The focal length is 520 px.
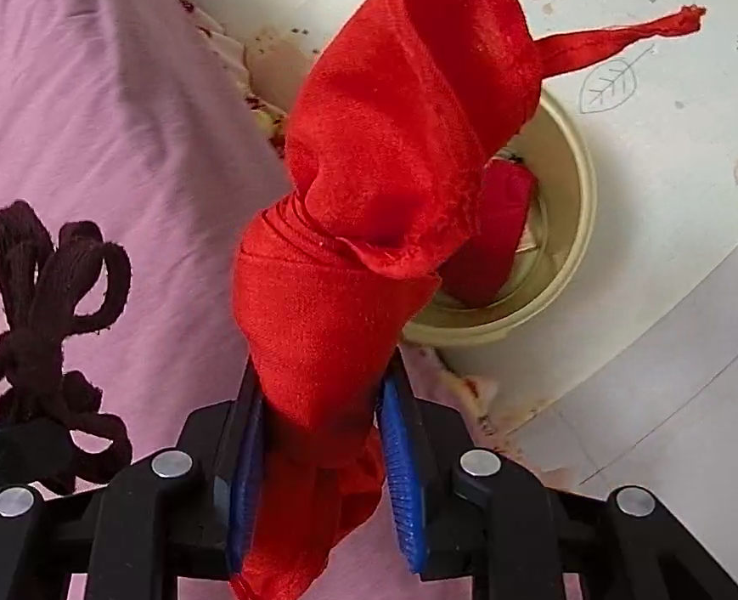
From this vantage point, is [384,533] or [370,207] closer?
[370,207]

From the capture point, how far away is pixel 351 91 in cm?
8.2

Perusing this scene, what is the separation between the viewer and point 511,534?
0.068 m

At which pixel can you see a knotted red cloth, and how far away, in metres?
[392,173], 0.085 metres

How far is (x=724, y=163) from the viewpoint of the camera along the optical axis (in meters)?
0.623

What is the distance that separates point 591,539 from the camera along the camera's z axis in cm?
7.1

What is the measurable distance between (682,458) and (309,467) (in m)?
0.760

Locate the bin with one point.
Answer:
(569, 192)

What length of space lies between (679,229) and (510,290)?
10.70 inches

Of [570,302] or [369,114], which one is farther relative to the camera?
[570,302]

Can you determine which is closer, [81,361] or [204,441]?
[204,441]

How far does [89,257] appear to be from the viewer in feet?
0.429

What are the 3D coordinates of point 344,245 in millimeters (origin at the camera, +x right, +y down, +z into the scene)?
(-4, -10, 92)

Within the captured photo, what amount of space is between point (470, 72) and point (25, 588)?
102 millimetres

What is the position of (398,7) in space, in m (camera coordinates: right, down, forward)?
(0.006, -0.047, 0.075)

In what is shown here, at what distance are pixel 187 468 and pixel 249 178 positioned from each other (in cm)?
32.6

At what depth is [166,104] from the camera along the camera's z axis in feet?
1.085

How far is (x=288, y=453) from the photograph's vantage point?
0.106m

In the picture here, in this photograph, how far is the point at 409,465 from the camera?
3.33 inches
